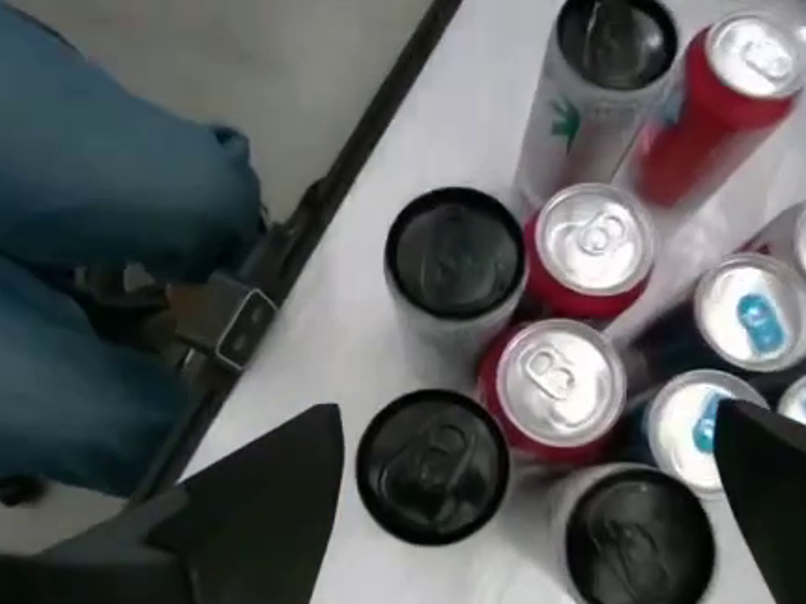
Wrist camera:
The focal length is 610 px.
If the wrist camera were rolled a half turn about its viewing axis before the shot, which side of the black-topped can at 432,457 would the red-sided can at 554,376 appear on, left or right?
Answer:
left
The red-sided can at 554,376 would end up on which side, right or left, if the picture were turned through 180°?
Answer:
left
